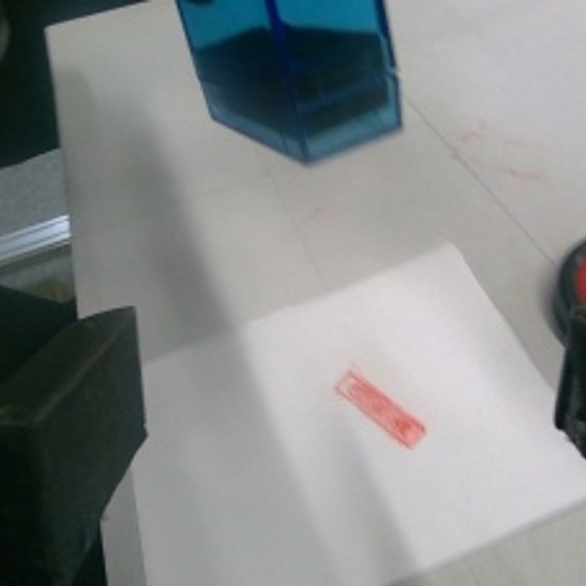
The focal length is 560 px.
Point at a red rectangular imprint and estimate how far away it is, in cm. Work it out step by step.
Pixel: (386, 412)
Edge pixels: (342, 377), (420, 441)
Size in pixels = sqrt((420 - 342)^2 + (441 - 377)^2) = 101 px
Physical size ≈ 3.6 cm
Distance = focal length * physical size / size in pixels = 560 * 3.6 / 101 = 20.0 cm
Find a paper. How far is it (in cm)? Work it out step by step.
Pixel: (299, 512)
Edge pixels: (141, 524), (536, 370)
Size in pixels = sqrt((536 - 141)^2 + (524 - 370)^2) = 424 px
Physical size ≈ 14.9 cm
Distance = focal length * physical size / size in pixels = 560 * 14.9 / 424 = 19.7 cm
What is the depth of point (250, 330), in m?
0.229
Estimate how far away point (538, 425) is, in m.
0.191
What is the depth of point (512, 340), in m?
0.211
